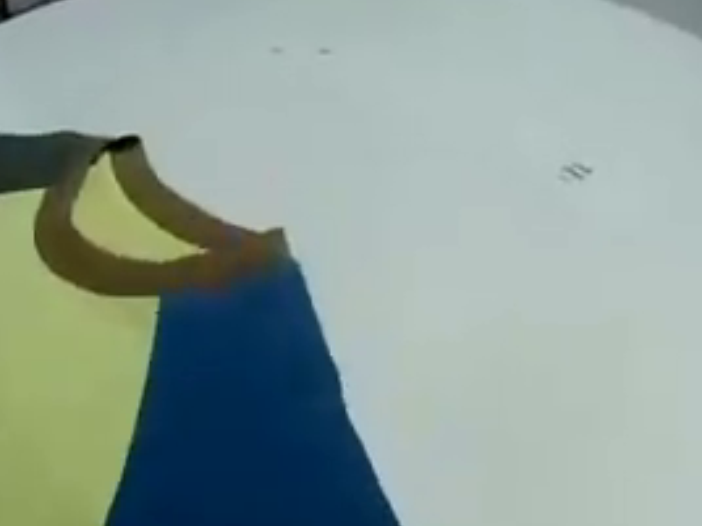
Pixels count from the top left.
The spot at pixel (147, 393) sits 6.1 inches from the camera.
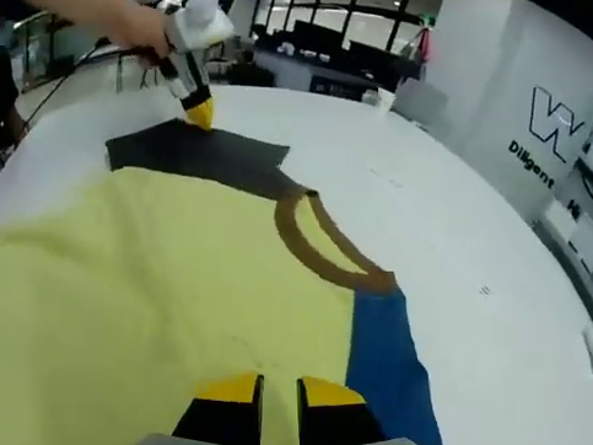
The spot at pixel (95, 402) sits 3.4 inches from the camera.
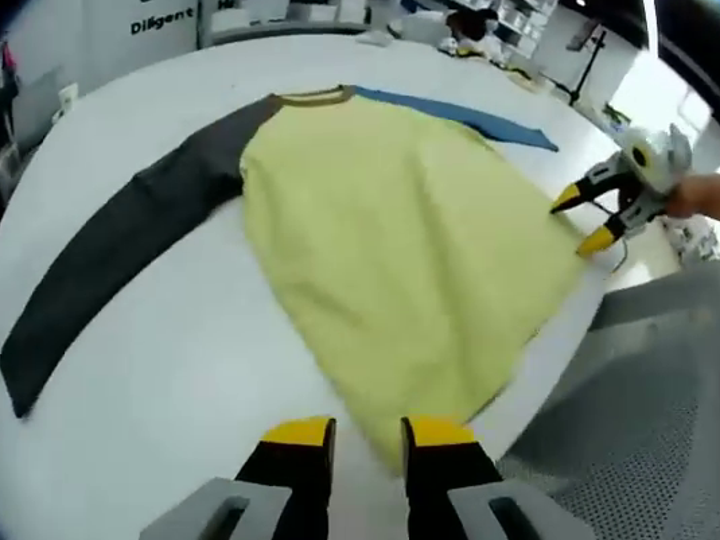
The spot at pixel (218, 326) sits 6.2 inches from the camera.
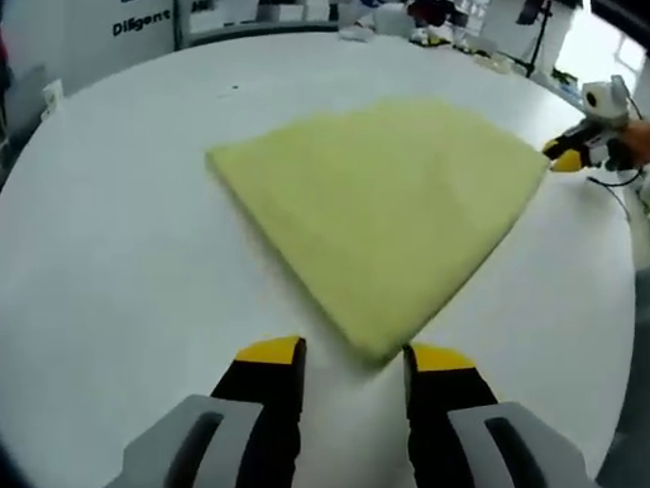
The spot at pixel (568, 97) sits 66.9 inches from the camera.
